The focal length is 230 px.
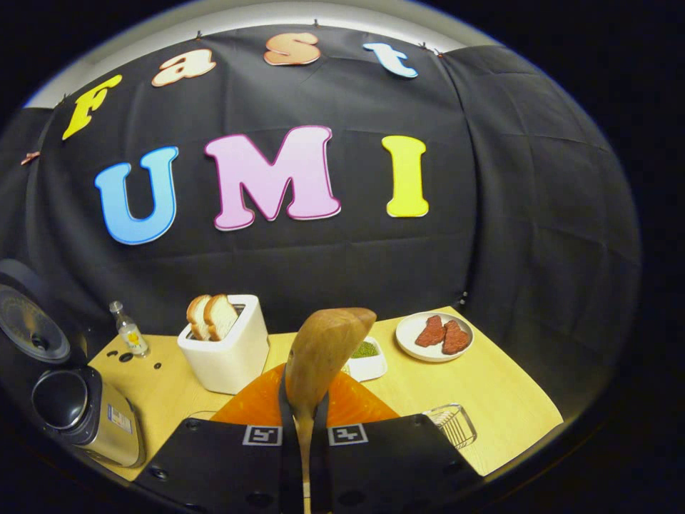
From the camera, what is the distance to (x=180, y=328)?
56.7cm

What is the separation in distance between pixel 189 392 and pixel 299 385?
1.524ft

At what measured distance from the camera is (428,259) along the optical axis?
796 mm

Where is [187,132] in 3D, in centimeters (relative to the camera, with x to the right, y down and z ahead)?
(-41.3, -41.4, 44.4)

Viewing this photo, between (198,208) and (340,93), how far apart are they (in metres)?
0.595

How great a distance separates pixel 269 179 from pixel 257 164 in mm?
58

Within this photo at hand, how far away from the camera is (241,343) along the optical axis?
0.341 meters

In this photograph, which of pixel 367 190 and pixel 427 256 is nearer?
pixel 367 190

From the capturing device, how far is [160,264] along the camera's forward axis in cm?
51.0

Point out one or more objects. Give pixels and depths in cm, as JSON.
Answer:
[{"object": "wooden spoon", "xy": [324, 350], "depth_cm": 8.1}]

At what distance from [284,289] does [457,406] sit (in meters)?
0.572

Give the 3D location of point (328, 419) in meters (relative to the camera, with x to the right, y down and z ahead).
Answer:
(-0.002, 0.073, 0.070)

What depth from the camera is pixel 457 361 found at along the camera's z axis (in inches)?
16.76

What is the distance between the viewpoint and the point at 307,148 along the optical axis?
57.3 centimetres

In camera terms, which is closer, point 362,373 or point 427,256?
point 362,373

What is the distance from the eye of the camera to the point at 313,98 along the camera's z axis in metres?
0.538

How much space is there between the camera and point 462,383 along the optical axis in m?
0.356

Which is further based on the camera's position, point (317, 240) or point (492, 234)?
point (492, 234)
